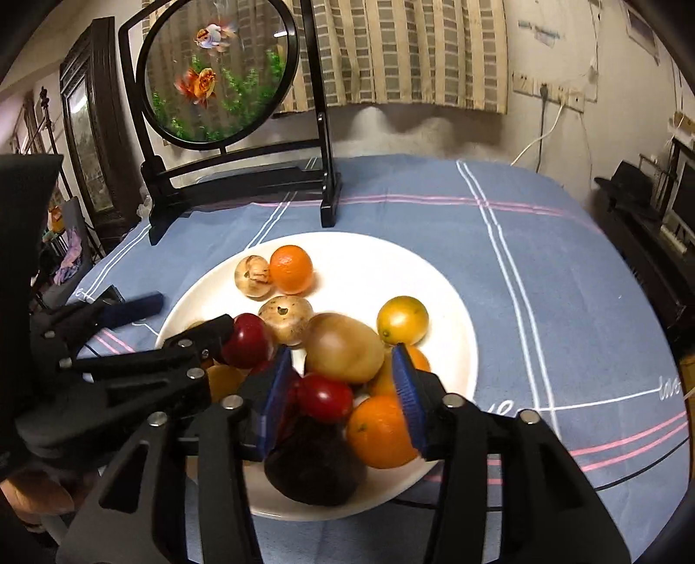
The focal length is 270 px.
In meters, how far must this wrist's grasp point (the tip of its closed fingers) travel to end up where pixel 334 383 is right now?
0.020

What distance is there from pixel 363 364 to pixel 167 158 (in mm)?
1510

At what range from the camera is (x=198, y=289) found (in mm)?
237

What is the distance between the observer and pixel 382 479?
11.6 cm

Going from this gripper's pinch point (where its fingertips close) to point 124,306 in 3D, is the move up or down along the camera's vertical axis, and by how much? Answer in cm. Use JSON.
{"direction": "up", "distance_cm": 2.1}

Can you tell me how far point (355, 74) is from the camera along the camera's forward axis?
0.713 metres

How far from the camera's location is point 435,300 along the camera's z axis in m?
0.208

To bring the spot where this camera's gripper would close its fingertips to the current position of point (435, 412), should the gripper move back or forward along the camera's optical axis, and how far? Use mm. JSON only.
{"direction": "back", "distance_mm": 55}

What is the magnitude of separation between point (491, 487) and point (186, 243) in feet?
1.524

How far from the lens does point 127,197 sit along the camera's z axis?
1.059 m

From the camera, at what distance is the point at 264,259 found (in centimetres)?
24.9

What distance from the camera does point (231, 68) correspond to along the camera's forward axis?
269mm

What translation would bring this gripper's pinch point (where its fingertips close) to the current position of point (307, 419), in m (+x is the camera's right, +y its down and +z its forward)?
(-0.021, 0.038, 0.002)

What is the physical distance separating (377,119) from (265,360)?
954 millimetres

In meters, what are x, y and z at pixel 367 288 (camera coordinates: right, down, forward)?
(0.021, 0.005, 0.247)

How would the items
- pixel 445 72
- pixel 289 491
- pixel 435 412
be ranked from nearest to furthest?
1. pixel 435 412
2. pixel 289 491
3. pixel 445 72

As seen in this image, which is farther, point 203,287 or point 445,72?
point 445,72

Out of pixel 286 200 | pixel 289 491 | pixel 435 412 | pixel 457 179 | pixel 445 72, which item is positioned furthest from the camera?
pixel 445 72

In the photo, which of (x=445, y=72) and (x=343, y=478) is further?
(x=445, y=72)

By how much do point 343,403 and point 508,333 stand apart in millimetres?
150

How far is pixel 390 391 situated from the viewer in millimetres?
145

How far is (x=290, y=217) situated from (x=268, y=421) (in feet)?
1.150

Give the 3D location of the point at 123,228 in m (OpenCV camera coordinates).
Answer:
(-1.272, -0.314, 1.128)

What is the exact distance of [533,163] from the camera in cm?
74.7

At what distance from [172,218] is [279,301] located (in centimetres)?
40.7

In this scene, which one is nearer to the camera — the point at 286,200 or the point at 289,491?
the point at 289,491

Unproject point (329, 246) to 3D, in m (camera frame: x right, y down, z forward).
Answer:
(-0.015, -0.038, 0.272)
